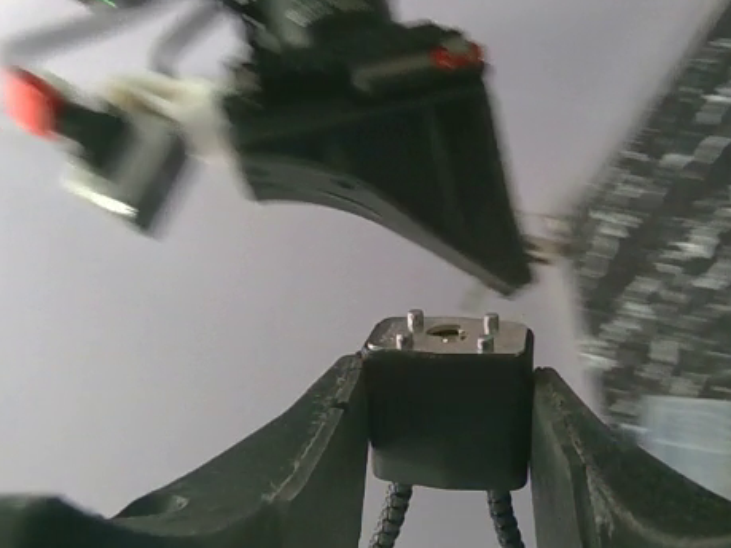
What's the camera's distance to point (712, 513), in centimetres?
6.6 cm or so.
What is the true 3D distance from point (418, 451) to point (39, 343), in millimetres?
Roughly 825 mm.
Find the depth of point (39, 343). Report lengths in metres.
About 0.860 m.
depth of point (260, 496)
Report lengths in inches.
Point (260, 496) sits about 3.1 in away.
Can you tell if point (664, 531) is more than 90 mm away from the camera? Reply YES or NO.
NO
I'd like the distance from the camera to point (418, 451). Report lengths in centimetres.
Roughly 13.4 cm.
